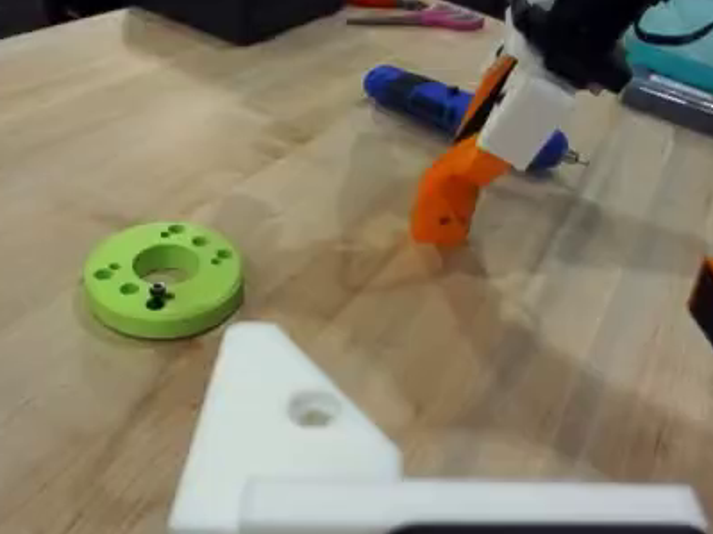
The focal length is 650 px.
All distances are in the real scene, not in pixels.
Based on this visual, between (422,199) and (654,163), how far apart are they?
1.051 feet

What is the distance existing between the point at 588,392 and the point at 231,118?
14.99 inches

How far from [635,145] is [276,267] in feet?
1.45

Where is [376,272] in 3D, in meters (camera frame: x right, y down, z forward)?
(0.014, 0.004, 0.447)

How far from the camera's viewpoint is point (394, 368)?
1.247 ft

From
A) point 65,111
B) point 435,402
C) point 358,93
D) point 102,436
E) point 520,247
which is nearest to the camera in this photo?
point 102,436

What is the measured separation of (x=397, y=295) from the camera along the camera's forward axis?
431 mm

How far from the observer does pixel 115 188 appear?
1.569 ft

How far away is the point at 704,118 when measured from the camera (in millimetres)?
715

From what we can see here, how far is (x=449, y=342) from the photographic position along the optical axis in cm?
40.4

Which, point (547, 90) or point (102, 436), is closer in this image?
point (102, 436)

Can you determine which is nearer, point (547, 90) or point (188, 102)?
point (547, 90)

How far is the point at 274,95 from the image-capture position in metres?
0.63

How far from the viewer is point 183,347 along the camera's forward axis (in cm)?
37.2

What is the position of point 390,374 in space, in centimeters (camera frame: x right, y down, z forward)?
(2.0, 6.2, 37.7)

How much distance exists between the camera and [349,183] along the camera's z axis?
20.81 inches

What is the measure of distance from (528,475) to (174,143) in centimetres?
37.5

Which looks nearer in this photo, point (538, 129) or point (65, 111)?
point (538, 129)

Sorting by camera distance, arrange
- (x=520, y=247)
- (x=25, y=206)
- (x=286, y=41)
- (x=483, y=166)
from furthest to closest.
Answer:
(x=286, y=41), (x=520, y=247), (x=25, y=206), (x=483, y=166)

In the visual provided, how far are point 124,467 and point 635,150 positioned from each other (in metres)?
0.57

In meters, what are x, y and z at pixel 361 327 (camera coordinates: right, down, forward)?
(0.004, 0.037, 0.403)

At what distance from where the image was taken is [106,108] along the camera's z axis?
565 millimetres

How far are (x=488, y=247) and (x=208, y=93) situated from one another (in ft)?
1.01
